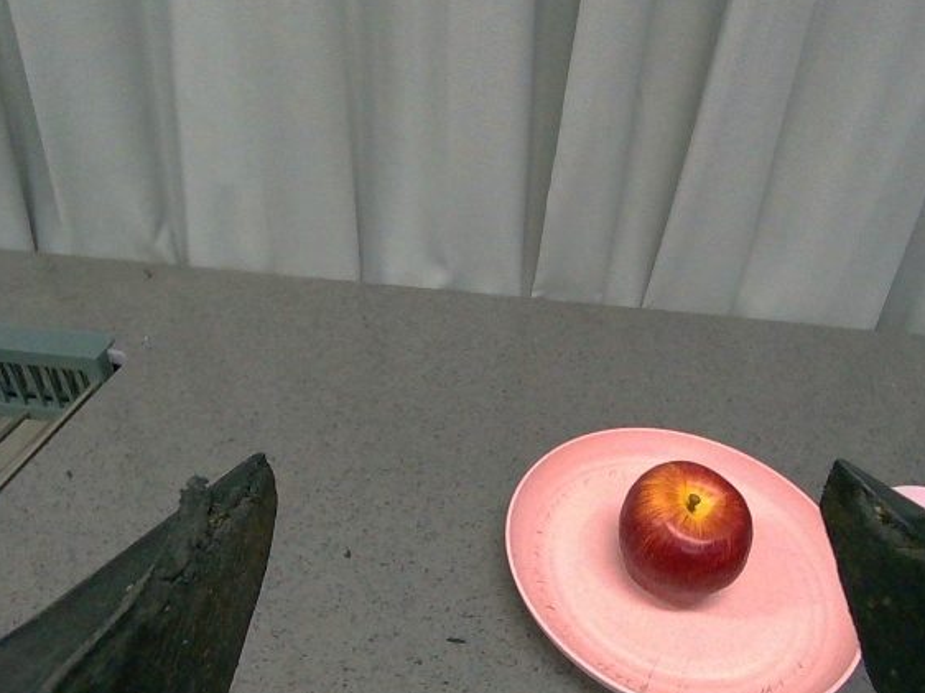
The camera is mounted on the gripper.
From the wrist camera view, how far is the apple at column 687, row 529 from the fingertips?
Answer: Approx. 31.3 cm
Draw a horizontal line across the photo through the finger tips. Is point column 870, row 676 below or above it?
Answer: Below
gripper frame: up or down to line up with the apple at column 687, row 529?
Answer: Down
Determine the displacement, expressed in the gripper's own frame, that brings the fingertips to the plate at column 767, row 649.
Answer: Right by 16.1 cm, down by 27.9 cm, forward by 17.2 cm
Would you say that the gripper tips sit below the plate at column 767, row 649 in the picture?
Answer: No
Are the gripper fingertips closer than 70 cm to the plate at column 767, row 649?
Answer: Yes
